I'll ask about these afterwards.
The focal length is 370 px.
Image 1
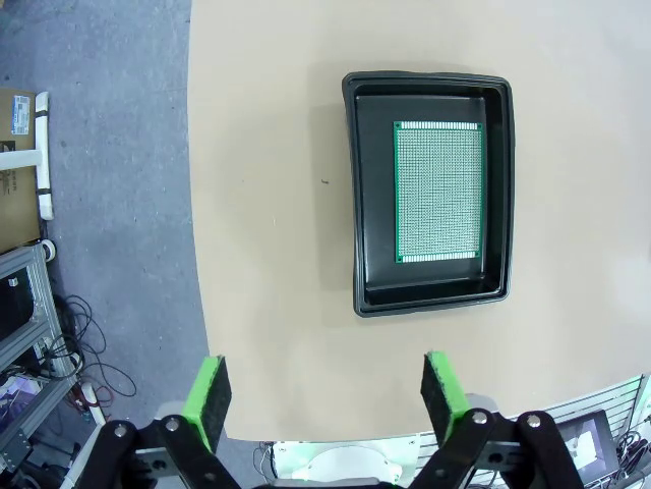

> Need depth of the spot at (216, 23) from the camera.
The spot at (216, 23) has a depth from the camera of 25.4 cm.
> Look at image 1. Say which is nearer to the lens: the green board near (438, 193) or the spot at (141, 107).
Between the spot at (141, 107) and the green board near (438, 193), the nearer to the camera turns out to be the green board near (438, 193).
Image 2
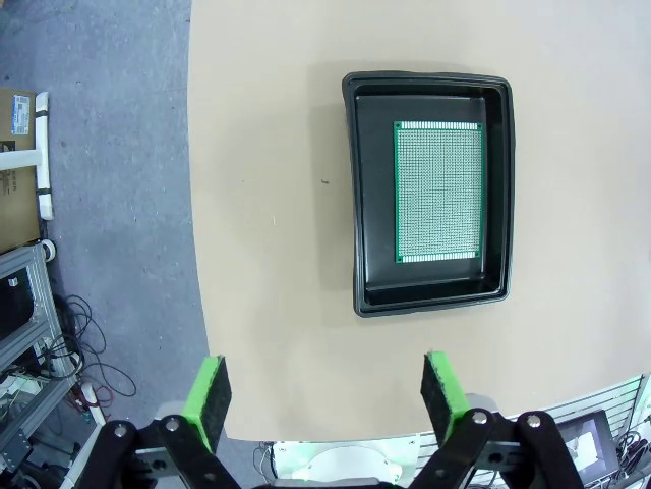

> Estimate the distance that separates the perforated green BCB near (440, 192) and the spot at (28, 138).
The distance separating the perforated green BCB near (440, 192) and the spot at (28, 138) is roughly 140.7 cm.
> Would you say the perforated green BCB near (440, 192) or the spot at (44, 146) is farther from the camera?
As for the perforated green BCB near (440, 192) and the spot at (44, 146), the farther away is the spot at (44, 146).
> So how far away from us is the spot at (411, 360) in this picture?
Along the camera's viewing axis, the spot at (411, 360) is 34.3 cm out.
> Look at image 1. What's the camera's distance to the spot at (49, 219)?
Measured from the camera, the spot at (49, 219) is 111.5 cm away.
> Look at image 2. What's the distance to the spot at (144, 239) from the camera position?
The camera's distance to the spot at (144, 239) comes out to 116.6 cm.
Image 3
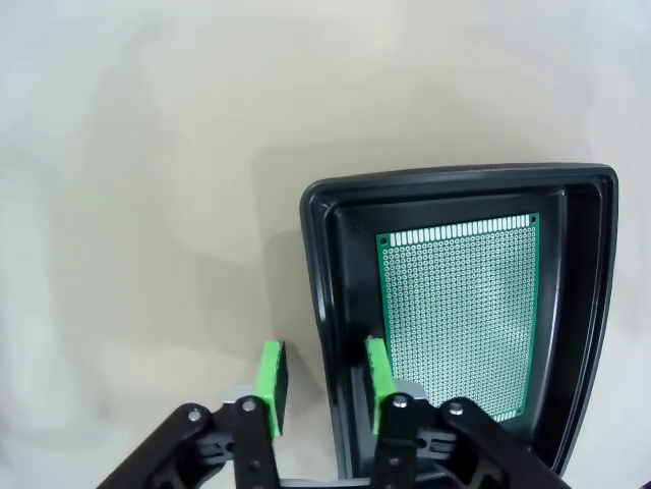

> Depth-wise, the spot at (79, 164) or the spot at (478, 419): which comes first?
Between the spot at (478, 419) and the spot at (79, 164), the nearer to the camera turns out to be the spot at (478, 419).
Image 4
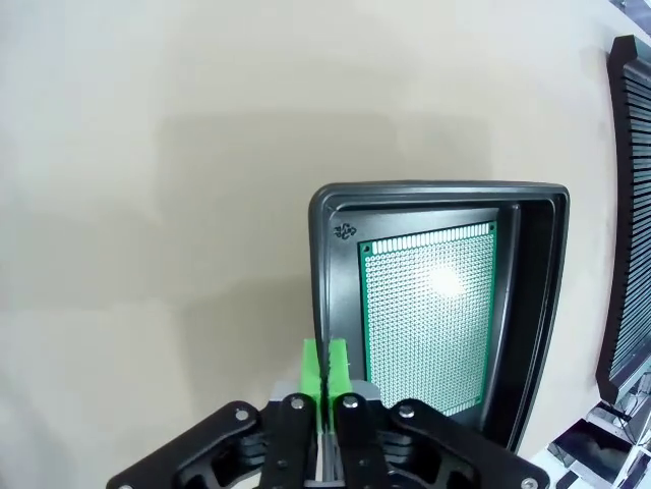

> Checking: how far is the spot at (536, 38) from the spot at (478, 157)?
The real-world distance between the spot at (536, 38) and the spot at (478, 157) is approximately 14.5 cm.
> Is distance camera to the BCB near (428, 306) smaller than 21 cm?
yes
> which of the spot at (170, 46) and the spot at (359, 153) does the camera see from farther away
Seen from the camera, of the spot at (170, 46) and the spot at (359, 153) the further one is the spot at (359, 153).
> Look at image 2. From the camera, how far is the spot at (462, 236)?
From the lens, the spot at (462, 236) is about 31.0 cm away.
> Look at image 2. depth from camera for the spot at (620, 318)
Relative to the camera, the spot at (620, 318) sits at a depth of 35.0 cm.
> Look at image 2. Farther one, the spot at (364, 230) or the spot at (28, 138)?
Comparing how far the spot at (364, 230) and the spot at (28, 138) are from the camera, the farther is the spot at (28, 138).
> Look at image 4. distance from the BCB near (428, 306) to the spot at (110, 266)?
Between the BCB near (428, 306) and the spot at (110, 266), the distance is 16.3 cm.
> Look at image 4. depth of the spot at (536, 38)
The photo places the spot at (536, 38) at a depth of 25.0 cm.
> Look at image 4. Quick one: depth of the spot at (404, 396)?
The depth of the spot at (404, 396) is 17.4 cm.
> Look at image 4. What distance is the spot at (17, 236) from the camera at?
The camera depth at the spot at (17, 236) is 14.7 cm.
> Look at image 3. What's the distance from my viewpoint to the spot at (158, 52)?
In camera coordinates, the spot at (158, 52) has a depth of 13.2 cm.
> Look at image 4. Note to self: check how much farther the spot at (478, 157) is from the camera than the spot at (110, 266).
Depth-wise, the spot at (478, 157) exceeds the spot at (110, 266) by 7.3 cm.
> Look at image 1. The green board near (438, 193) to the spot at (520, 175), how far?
Measured in 3D, the distance from the green board near (438, 193) to the spot at (520, 175) is 8.7 cm.
